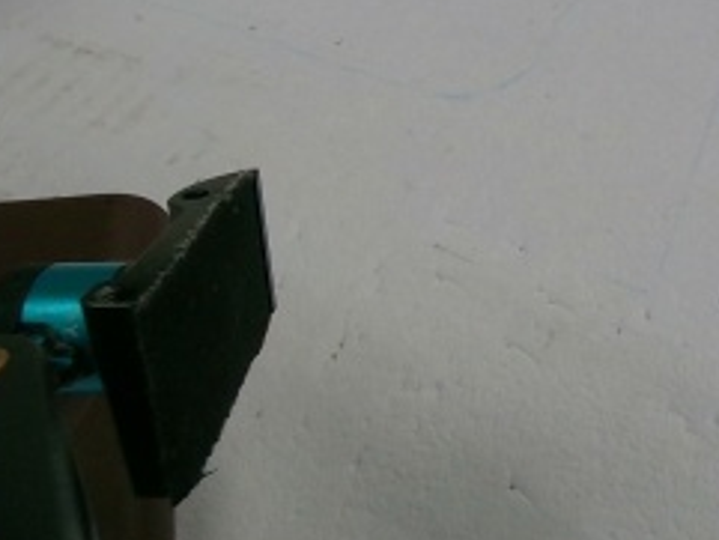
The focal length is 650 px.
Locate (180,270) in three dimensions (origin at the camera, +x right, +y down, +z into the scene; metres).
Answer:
(-0.022, 0.000, 0.083)

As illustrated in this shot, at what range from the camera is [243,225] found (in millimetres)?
104

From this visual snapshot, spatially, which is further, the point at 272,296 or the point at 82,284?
the point at 272,296

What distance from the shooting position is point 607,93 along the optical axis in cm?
23.3

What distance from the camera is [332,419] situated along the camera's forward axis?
16.9 cm

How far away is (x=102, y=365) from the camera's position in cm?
7.7

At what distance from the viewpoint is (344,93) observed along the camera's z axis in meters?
0.244

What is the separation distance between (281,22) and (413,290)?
14.7cm

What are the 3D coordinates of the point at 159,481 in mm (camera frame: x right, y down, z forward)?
(-23, 25, 81)

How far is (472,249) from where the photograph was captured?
19.6cm

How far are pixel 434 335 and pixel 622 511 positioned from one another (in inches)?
2.55

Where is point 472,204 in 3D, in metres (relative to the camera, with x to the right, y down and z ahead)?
(0.037, -0.021, 0.207)

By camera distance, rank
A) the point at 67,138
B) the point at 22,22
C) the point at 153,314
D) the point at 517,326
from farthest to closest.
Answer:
the point at 22,22 → the point at 67,138 → the point at 517,326 → the point at 153,314

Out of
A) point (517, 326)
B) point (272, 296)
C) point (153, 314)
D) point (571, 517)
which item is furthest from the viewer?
point (517, 326)

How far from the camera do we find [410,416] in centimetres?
16.7

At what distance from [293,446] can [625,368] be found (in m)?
0.089

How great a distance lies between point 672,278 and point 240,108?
16.1 cm

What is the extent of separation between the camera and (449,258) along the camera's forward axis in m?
0.195

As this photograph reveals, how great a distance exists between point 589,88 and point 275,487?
0.584 feet

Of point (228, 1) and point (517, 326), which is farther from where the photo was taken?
point (228, 1)

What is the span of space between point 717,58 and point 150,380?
0.253 metres

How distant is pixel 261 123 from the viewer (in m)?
0.237

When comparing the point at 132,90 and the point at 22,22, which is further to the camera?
the point at 22,22
